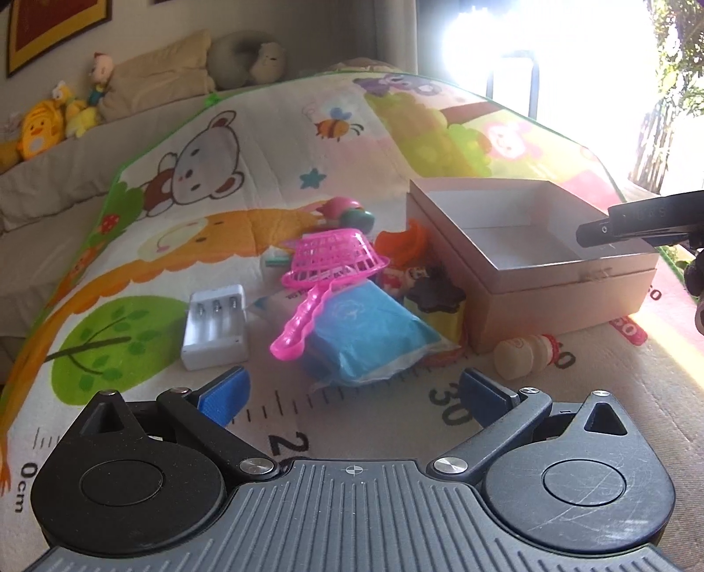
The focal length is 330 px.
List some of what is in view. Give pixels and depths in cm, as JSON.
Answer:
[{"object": "orange toy", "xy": [403, 242], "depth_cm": 29.1}, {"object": "blue packet", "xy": [370, 335], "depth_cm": 18.7}, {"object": "pale pink box", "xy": [568, 273], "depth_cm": 19.4}, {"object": "small yogurt bottle", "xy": [526, 357], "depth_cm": 18.4}, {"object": "cartoon play mat", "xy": [247, 145], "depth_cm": 56.0}, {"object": "pink plastic strainer", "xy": [328, 273], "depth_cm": 22.6}]

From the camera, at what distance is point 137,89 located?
2.786 feet

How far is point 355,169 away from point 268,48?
0.936m

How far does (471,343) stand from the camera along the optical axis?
0.225 m

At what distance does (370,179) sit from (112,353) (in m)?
0.436

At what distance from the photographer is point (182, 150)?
601 millimetres

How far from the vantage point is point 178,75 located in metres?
0.899

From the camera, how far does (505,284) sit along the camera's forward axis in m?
0.190

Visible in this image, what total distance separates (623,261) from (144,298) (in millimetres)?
435

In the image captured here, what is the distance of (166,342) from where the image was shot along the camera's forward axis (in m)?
0.234

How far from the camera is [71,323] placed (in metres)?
0.251

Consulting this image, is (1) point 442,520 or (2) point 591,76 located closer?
(1) point 442,520

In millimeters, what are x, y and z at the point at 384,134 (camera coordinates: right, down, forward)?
(55, -264, 512)

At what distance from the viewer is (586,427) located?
0.218ft

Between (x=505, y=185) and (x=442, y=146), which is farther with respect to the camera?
(x=442, y=146)

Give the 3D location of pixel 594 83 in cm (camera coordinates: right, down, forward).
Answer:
(163.4, -139.2, 141.8)

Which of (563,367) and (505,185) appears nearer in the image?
(563,367)

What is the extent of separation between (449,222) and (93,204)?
1.171 meters
